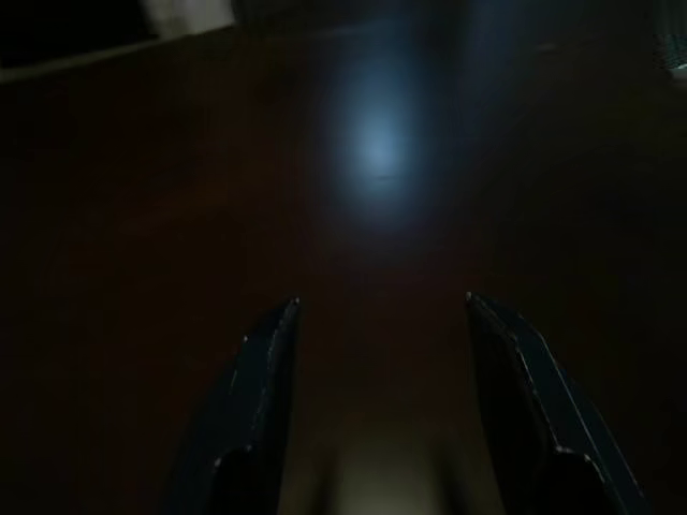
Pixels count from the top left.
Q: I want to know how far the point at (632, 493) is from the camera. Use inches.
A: approx. 2.5 inches
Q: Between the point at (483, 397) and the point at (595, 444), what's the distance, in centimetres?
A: approx. 3.2 centimetres
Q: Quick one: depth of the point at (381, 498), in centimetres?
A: approx. 15.0 centimetres
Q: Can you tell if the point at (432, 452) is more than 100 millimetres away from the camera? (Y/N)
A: Y
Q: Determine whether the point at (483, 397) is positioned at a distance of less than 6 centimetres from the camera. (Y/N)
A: N
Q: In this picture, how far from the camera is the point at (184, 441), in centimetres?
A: approx. 7.1 centimetres
